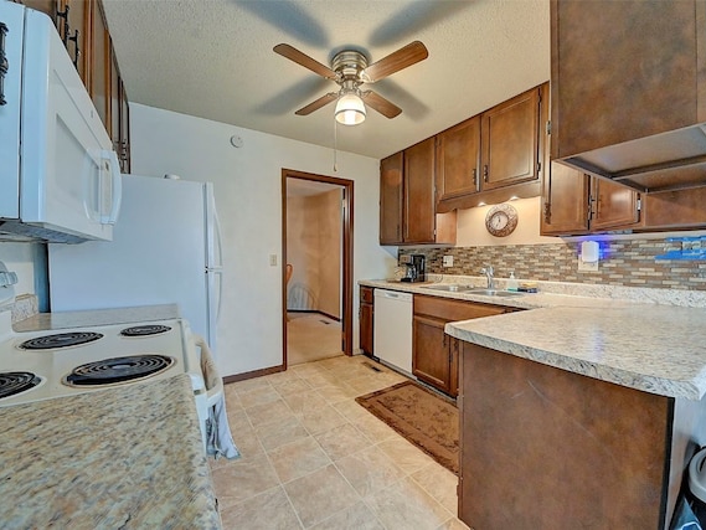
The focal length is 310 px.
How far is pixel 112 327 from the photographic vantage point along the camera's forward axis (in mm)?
1279

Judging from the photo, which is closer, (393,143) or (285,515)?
(285,515)

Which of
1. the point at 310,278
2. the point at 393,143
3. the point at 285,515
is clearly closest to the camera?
the point at 285,515

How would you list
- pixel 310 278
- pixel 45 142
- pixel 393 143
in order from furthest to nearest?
pixel 310 278, pixel 393 143, pixel 45 142

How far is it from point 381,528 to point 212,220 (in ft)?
5.86

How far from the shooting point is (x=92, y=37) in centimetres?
126

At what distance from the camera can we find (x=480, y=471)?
115 cm

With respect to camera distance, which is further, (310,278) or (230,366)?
(310,278)

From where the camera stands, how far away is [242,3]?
4.78 ft

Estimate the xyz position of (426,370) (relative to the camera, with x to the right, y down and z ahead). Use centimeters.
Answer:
(62, 90, 266)

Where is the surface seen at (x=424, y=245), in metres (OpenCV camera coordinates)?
(0.76, -0.21, 3.32)

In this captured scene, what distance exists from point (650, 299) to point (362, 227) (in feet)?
8.18

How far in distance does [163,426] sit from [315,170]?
119 inches

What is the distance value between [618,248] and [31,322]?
10.4 ft

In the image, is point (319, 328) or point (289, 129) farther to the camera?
point (319, 328)

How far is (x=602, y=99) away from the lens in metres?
0.88

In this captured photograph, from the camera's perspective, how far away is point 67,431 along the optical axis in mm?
492

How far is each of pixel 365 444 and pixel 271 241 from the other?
193 cm

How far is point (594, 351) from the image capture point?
87 centimetres

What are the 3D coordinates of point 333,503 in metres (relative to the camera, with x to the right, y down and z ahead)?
(-0.09, 1.12, 1.47)

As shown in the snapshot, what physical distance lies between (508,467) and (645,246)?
5.48 feet

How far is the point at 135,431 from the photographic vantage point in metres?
0.48

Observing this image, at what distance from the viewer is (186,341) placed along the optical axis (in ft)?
3.46
